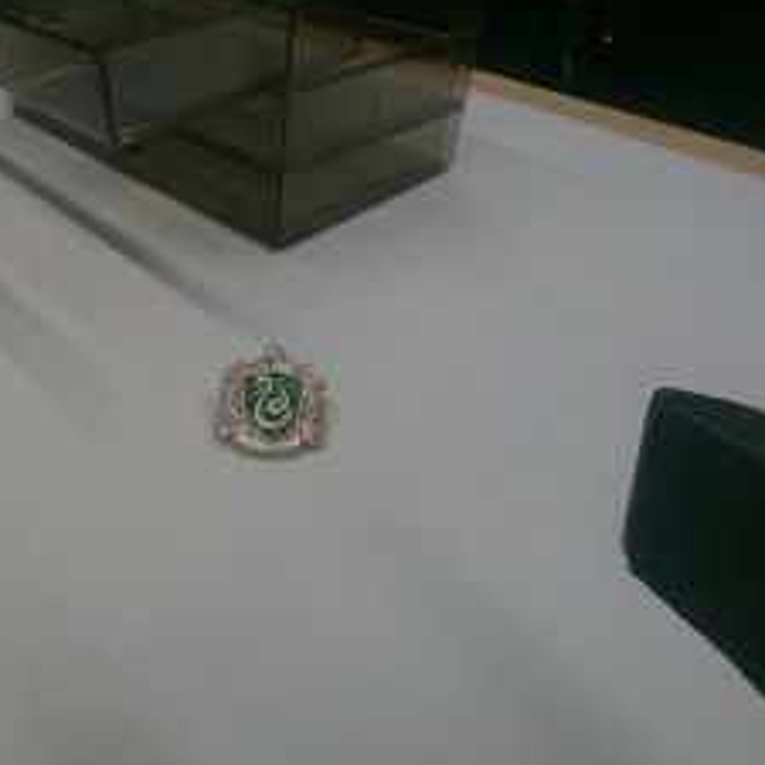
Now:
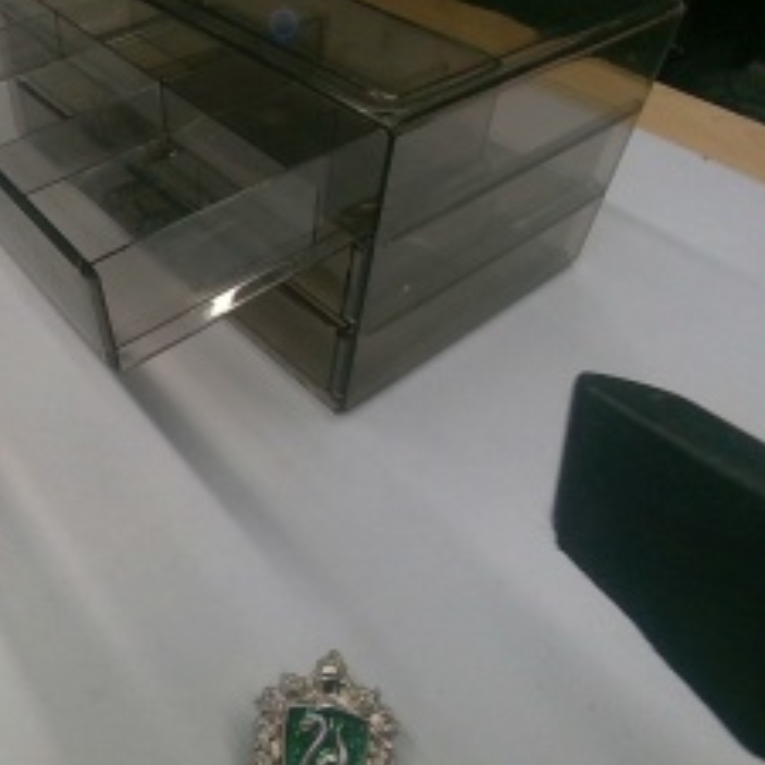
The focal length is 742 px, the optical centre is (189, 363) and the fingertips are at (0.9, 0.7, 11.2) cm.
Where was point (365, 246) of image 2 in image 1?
[282, 94]
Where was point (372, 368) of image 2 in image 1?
[296, 219]
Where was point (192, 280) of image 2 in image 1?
[165, 97]
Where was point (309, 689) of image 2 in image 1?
[259, 364]
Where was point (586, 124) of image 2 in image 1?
[439, 36]
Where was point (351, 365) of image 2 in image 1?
[281, 201]
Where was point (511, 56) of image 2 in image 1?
out of view
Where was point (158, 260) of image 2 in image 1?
[142, 68]
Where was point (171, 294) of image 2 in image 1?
[151, 101]
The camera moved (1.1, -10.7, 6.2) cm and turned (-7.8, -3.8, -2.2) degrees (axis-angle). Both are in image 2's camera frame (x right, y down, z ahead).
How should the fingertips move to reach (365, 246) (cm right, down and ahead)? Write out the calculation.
Same point in image 1: (282, 94)
Lens distortion: small
Corrected for the turn = (282, 94) rotated by (7.8, 3.8, 2.2) degrees = (353, -26)
Disparity in y = -26 - 246 = -272 px
Pixels from centre = -26 - 363 = -389 px
Depth = (focal length * move down - pixels from centre * move ahead) / disparity = (742 * (-10.7) - (-389) * 6.2) / (-272) = (-7939.4 - (-2411.8)) / (-272) = -5527.6 / (-272) = 20.3 cm
Right of the camera = (x - centre x) * depth / focal length = (365 - 189) * 20.3 / 742 = 4.8 cm
Down from the camera = (y - centre y) * depth / focal length = (246 - 363) * 20.3 / 742 = -3.2 cm
Offset = (right, down, depth) - fingertips = (4.8, -3.2, 20.3) - (0.9, 0.7, 11.2) = (3.9, -3.9, 9.1) cm
Between the fingers? no
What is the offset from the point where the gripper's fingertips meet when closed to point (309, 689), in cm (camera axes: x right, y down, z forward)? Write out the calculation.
Same point in image 1: (259, 364)
Lens distortion: small
Corrected for the turn = (259, 364) rotated by (7.8, 3.8, 2.2) degrees = (312, 266)
Disparity in y = 266 - 689 = -423 px
Pixels from centre = 266 - 363 = -97 px
Depth = (focal length * move down - pixels from centre * move ahead) / disparity = (742 * (-10.7) - (-97) * 6.2) / (-423) = (-7939.4 - (-601.4)) / (-423) = -7338 / (-423) = 17.3 cm
Right of the camera = (x - centre x) * depth / focal length = (309 - 189) * 17.3 / 742 = 2.8 cm
Down from the camera = (y - centre y) * depth / focal length = (689 - 363) * 17.3 / 742 = 7.6 cm
Offset = (right, down, depth) - fingertips = (2.8, 7.6, 17.3) - (0.9, 0.7, 11.2) = (1.9, 6.9, 6.1) cm
Between the fingers? no
